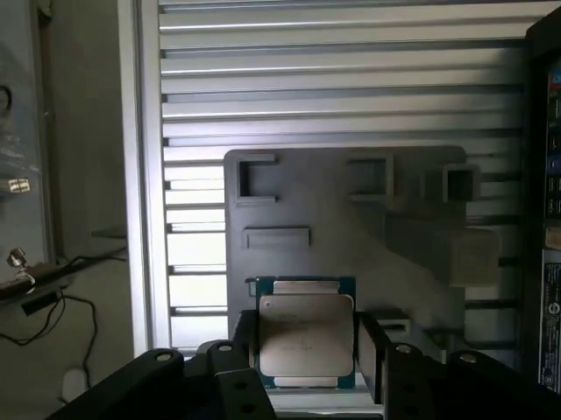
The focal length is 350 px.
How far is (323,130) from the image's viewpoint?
1.010 ft

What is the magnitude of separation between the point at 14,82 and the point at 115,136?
300 millimetres

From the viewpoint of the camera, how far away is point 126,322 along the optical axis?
1.163m

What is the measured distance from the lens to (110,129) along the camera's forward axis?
1110 mm

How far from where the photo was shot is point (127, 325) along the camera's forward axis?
1.163 metres

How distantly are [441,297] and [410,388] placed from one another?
0.256 m

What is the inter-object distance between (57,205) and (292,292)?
4.039 ft

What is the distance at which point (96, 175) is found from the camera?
44.08 inches

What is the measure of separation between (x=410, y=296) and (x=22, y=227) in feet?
3.773

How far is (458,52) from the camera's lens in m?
0.300

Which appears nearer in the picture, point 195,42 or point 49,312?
point 195,42

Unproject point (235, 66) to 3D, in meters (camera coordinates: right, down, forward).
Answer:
(-0.040, -0.132, 0.307)

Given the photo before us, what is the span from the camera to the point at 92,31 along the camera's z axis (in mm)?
1098

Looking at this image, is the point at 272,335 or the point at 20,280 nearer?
the point at 272,335

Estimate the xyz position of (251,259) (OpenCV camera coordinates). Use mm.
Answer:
(-26, 40, 306)

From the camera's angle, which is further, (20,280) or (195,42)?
(20,280)

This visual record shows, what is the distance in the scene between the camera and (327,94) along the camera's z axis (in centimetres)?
30.6
